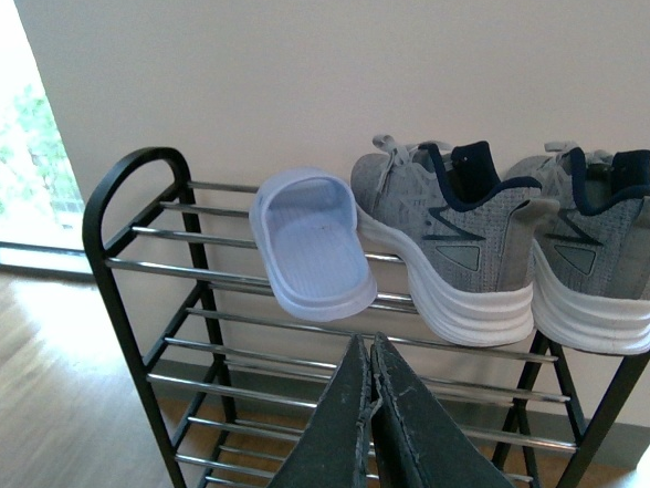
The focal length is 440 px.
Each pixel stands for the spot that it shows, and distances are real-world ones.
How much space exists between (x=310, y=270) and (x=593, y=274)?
0.216 meters

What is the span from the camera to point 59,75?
1.862 ft

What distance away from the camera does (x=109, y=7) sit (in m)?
0.510

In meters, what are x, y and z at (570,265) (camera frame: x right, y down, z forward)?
(0.174, 0.015, 0.306)

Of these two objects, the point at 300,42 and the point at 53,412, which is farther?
the point at 53,412

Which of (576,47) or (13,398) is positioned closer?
(576,47)

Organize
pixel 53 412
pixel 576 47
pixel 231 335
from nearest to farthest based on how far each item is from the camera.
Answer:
pixel 576 47 < pixel 231 335 < pixel 53 412

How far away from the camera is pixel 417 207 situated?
35.2 centimetres

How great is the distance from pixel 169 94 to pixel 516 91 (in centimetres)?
41.5

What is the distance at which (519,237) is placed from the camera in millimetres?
278

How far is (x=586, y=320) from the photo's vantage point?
0.301 meters

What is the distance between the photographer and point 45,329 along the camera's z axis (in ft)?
3.963

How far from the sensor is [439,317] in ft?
1.074

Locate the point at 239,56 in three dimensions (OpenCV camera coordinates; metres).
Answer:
(-0.100, -0.218, 0.514)

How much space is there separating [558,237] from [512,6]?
268mm

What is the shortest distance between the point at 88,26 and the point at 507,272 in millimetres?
544

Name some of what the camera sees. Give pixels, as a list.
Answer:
- shoe rack (146, 263)

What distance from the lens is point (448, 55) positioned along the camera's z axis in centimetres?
47.9
